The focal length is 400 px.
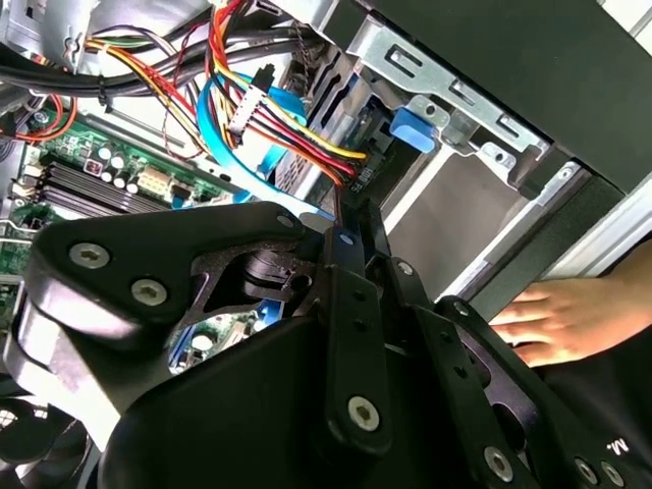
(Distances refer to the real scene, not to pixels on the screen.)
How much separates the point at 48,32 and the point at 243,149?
0.427 ft

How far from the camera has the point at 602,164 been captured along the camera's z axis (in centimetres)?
14.7

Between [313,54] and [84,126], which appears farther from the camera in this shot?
[84,126]

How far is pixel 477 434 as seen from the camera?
0.070 m

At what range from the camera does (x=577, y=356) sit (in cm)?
38.8

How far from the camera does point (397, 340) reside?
10.0 cm

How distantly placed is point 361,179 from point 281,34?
0.102m

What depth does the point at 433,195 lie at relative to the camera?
10.48 inches

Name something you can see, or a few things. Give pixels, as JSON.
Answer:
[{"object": "blue data cable", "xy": [208, 133]}]

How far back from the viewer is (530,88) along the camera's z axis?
0.424 ft

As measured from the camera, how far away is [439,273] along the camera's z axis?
0.744ft

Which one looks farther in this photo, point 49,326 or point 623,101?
point 623,101

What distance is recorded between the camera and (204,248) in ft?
0.286

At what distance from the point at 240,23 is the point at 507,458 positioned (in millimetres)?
211

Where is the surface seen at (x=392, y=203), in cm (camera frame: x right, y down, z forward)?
(2.9, -1.7, 17.2)

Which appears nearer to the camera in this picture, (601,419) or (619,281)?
(619,281)

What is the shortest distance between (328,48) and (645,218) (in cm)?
35.2

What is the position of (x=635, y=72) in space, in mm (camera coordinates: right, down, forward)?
(101, -55, 129)
